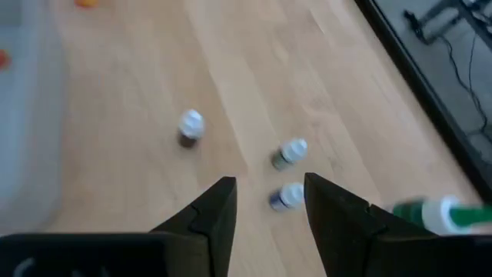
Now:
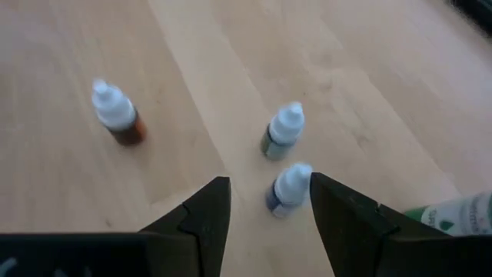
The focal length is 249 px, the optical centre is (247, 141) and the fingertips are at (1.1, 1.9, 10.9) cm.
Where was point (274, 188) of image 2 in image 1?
[279, 191]
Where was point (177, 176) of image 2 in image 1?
[216, 172]
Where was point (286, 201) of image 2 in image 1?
[287, 202]
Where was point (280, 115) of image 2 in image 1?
[292, 144]
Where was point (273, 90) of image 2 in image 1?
[281, 121]
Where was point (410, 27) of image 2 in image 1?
[374, 87]
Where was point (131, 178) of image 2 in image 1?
[189, 171]
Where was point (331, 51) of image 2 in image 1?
[321, 98]
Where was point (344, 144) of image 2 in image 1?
[323, 165]
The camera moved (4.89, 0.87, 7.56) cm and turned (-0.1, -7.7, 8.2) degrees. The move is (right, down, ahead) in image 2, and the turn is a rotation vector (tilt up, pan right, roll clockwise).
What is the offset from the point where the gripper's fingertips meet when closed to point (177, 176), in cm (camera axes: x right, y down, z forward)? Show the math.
In image 1: (216, 172)
Lens distortion: small
Without the rotation = (216, 172) rotated by (0.1, 7.7, -8.2) degrees = (254, 173)
Shift in x = 254 − 177 = 77 px
Pixels from centre = 254 − 247 = 7 px
Depth = (focal length × move right − pixels from centre × move ahead) / shift = (249 × 4.89 − 7 × 7.56) / 77 = (1217.61 − 52.92) / 77 = 1164.69 / 77 = 15.1 cm
Right of the camera = (x − centre x) × depth / focal length = (177 − 247) × 15.1 / 249 = -4.2 cm
Down from the camera = (y − centre y) × depth / focal length = (176 − 141) × 15.1 / 249 = 2.1 cm
Offset = (right, down, depth) − fingertips = (-4.2, 2.1, 15.1) − (1.1, 1.9, 10.9) = (-5.3, 0.2, 4.2) cm
Between the fingers? no
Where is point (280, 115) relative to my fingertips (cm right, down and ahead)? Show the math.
In image 1: (292, 144)
Lens distortion: small
Without the rotation = (292, 144) rotated by (0.1, 7.7, -8.2) degrees = (327, 135)
Shift in x = 327 − 280 = 47 px
Pixels from centre = 327 − 247 = 80 px
Depth = (focal length × move right − pixels from centre × move ahead) / shift = (249 × 4.89 − 80 × 7.56) / 47 = (1217.61 − 604.8) / 47 = 612.81 / 47 = 13.0 cm
Right of the camera = (x − centre x) × depth / focal length = (280 − 247) × 13.0 / 249 = 1.7 cm
Down from the camera = (y − centre y) × depth / focal length = (115 − 141) × 13.0 / 249 = -1.4 cm
Offset = (right, down, depth) − fingertips = (1.7, -1.4, 13.0) − (1.1, 1.9, 10.9) = (0.6, -3.3, 2.1) cm
Between the fingers? no
